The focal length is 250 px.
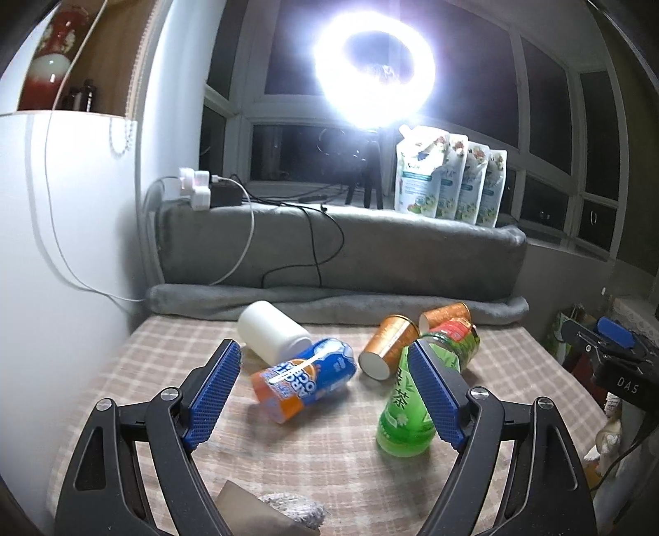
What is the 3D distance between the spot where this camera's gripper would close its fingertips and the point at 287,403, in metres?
0.148

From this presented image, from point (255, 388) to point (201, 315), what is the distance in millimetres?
221

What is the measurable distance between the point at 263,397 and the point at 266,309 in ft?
0.440

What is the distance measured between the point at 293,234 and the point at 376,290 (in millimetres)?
192

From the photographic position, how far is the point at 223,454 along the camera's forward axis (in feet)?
0.655

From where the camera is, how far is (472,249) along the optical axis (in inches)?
18.22

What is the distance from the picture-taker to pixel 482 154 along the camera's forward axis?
1.652ft

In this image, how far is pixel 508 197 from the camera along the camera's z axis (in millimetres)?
1188

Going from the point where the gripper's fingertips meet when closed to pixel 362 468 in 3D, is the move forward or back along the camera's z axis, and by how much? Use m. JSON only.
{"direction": "forward", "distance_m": 0.072}

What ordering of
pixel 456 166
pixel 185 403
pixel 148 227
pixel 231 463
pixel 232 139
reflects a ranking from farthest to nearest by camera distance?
pixel 232 139 → pixel 456 166 → pixel 148 227 → pixel 231 463 → pixel 185 403

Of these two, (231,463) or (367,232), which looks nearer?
(231,463)

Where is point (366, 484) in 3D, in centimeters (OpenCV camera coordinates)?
(4.1, 20.7, 18.4)

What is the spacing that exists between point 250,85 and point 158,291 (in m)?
1.029

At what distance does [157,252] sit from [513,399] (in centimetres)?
68.5

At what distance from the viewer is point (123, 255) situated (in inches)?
14.90

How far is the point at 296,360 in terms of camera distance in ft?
0.912

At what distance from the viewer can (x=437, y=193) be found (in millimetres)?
529

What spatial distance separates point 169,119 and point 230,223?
34.5 centimetres

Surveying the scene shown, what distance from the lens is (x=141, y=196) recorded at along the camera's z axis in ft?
1.330

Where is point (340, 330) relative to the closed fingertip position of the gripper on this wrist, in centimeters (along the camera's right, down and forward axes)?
(2.7, 6.4, 31.3)

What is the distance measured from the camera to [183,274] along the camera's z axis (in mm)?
459

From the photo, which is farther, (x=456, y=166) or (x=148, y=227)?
(x=456, y=166)

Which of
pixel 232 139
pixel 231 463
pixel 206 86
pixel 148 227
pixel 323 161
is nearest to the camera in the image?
pixel 231 463

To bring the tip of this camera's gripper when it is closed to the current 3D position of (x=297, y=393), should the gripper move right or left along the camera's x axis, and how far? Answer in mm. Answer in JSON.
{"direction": "left", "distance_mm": 29}

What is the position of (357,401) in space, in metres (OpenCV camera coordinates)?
(0.041, 0.163, 0.295)

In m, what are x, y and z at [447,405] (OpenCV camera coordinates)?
(0.041, 0.044, 0.070)

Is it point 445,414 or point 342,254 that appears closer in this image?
point 445,414
